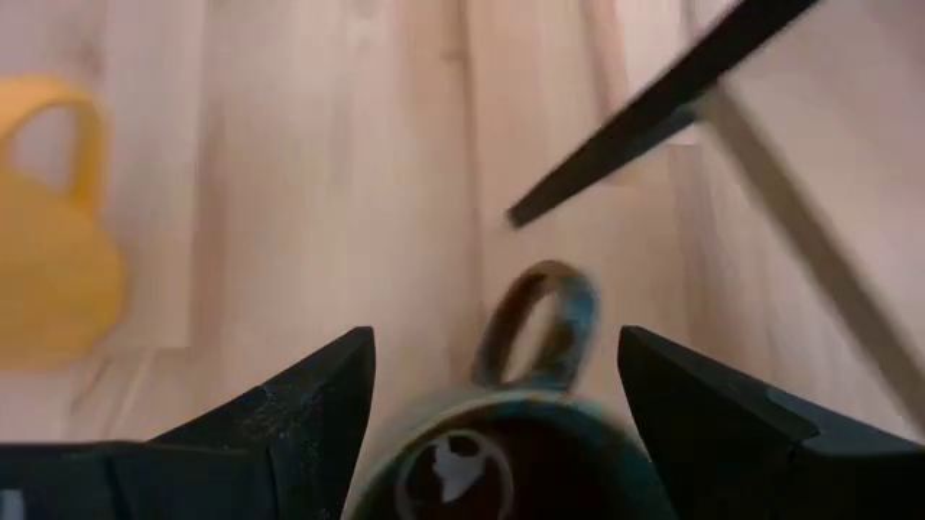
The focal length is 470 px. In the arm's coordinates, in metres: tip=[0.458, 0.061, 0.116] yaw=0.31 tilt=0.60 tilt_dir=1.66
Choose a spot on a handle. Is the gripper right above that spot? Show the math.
Handle: at (33, 93)
Where the gripper would land: (442, 357)
Gap right in the image: about -0.139 m
Gap up in the image: about 0.078 m
Image right, in the arm's axes = (cos(yaw), sin(yaw)) = (cos(0.31), sin(0.31)) = (0.952, 0.305)
Image up, in the arm's axes = (-sin(yaw), cos(yaw)) = (-0.305, 0.952)
Move = gap right * image right + gap up * image up = -0.139 * (0.952, 0.305) + 0.078 * (-0.305, 0.952) = (-0.156, 0.032) m
Goal = tip + move = (0.458, 0.061) + (-0.156, 0.032) = (0.302, 0.093) m
Length of the move = sqrt((-0.156)^2 + 0.032^2) = 0.159 m
Lined up (within 0.02 m)? 0.159 >= 0.02, so no
